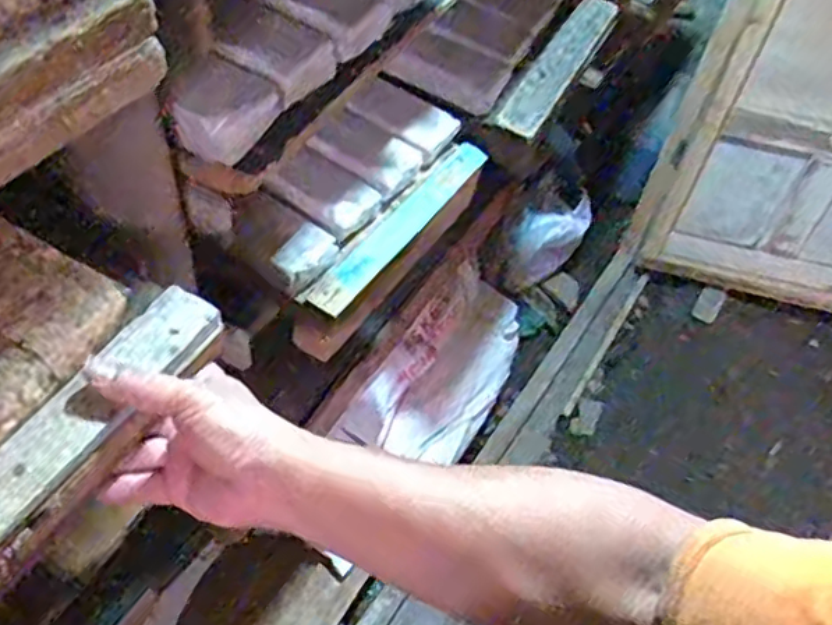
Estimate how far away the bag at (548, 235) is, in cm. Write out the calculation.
Edge pixels: (526, 208), (526, 286)
Physical span ≈ 17.2 cm
Apparent span = 286 − 208 = 78 px
Focal length ≈ 790 px
Depth = focal length × physical span ÷ apparent span = 790 × 17.2 ÷ 78 = 174.2 cm
